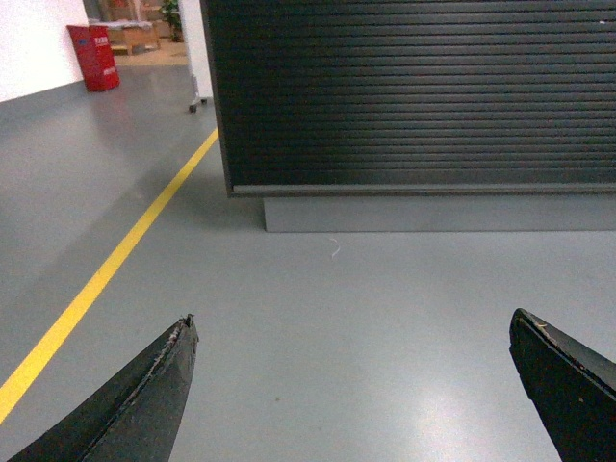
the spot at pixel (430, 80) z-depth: 98.5 centimeters
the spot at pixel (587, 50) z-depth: 91.9 centimeters
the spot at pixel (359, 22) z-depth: 93.0 centimeters
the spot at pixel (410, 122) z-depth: 104.0 centimeters
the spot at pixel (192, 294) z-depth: 104.8 centimeters
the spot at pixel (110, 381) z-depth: 7.8 centimeters
